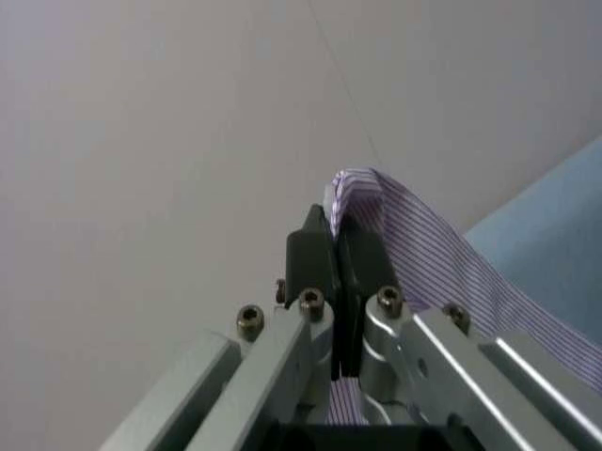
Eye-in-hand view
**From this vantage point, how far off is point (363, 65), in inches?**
20 inches.

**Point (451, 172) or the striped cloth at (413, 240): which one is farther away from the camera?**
Point (451, 172).

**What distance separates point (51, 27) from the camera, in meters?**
0.51 meters.

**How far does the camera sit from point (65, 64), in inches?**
20 inches.

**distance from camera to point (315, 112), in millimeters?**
504 millimeters.

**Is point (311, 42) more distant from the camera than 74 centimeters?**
Nope.

